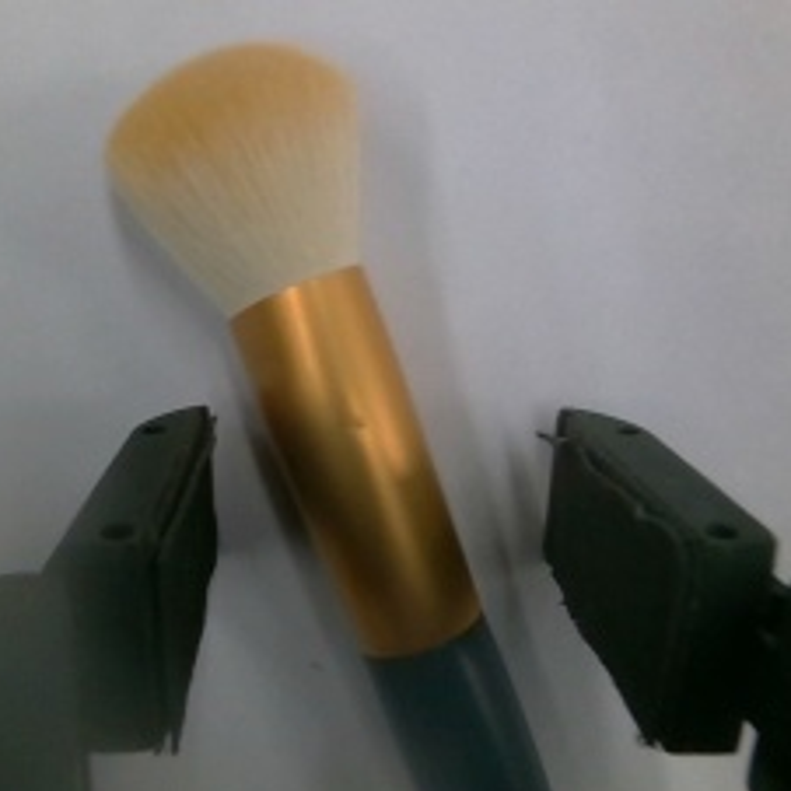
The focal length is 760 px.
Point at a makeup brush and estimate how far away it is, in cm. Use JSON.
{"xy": [236, 145], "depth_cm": 8.3}
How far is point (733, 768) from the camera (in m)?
0.11
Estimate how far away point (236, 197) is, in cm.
8.3
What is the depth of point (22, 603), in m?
0.06
